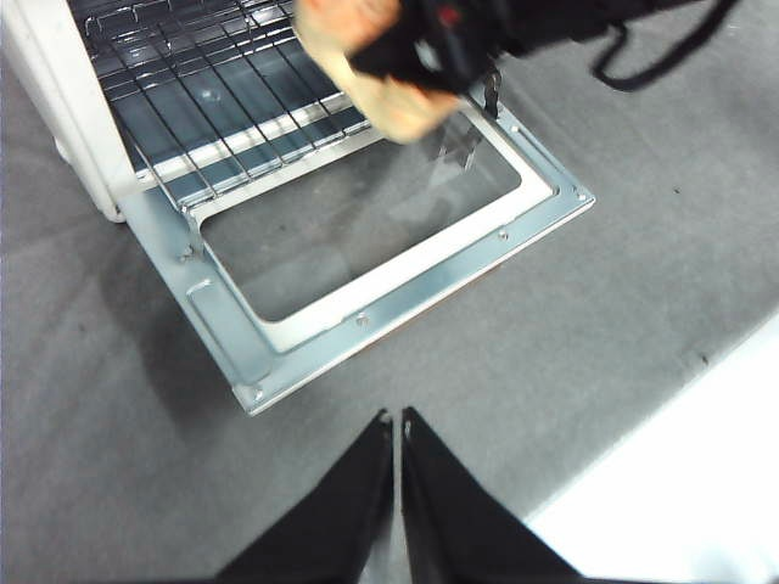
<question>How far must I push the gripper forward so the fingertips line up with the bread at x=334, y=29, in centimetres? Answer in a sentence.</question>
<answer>In the gripper's forward direction, the gap from the tips to the bread at x=334, y=29 measures 19.4 cm.</answer>
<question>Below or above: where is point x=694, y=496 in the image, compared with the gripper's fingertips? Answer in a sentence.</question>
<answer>Point x=694, y=496 appears below the gripper's fingertips in the image.</answer>
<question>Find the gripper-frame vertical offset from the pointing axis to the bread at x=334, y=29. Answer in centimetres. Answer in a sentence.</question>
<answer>The gripper's vertical error to the bread at x=334, y=29, expressed in its own frame, is 9.8 cm up.</answer>
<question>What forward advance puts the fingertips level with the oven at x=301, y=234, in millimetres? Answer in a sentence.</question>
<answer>The approach depth from the fingertips to the oven at x=301, y=234 is about 281 mm.</answer>
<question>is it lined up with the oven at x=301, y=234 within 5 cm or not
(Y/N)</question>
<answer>N.</answer>
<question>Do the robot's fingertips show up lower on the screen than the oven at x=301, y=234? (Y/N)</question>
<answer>Y.</answer>
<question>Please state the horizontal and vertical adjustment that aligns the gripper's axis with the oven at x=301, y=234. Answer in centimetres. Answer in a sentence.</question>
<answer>The sideways and vertical offset from the gripper's axis to the oven at x=301, y=234 is 7.2 cm left and 3.0 cm down.</answer>
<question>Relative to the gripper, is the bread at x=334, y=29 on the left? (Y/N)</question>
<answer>Y.</answer>
